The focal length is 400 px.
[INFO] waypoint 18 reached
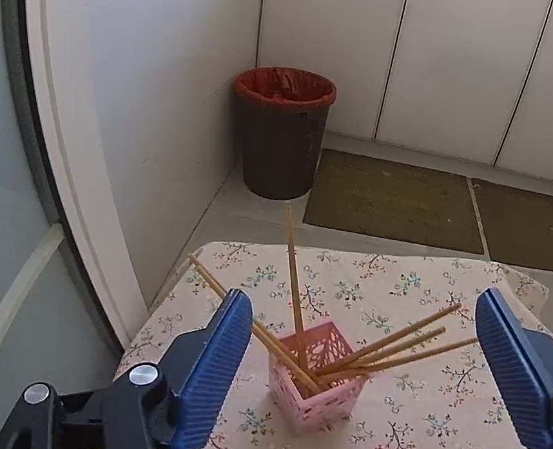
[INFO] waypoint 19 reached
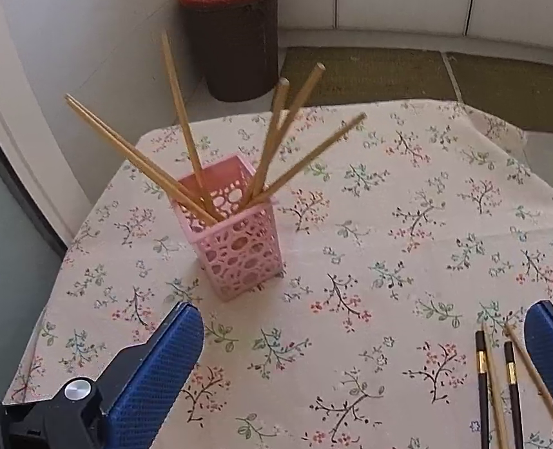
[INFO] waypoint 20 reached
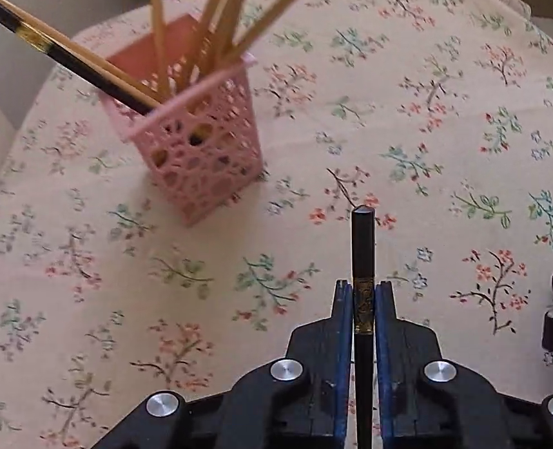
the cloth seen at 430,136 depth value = 0.27 m
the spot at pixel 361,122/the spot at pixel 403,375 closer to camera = the spot at pixel 403,375
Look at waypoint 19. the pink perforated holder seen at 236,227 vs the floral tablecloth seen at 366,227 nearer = the pink perforated holder
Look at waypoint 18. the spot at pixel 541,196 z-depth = 1.17 m
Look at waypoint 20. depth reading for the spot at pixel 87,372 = 0.23 m
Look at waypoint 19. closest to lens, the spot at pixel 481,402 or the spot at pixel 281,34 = the spot at pixel 481,402
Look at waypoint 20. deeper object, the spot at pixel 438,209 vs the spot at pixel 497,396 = the spot at pixel 438,209
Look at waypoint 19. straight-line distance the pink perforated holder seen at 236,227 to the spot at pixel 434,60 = 1.04 m
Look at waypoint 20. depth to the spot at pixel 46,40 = 0.16 m
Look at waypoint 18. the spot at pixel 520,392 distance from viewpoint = 0.07 m
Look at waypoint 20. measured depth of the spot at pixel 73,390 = 0.23 m
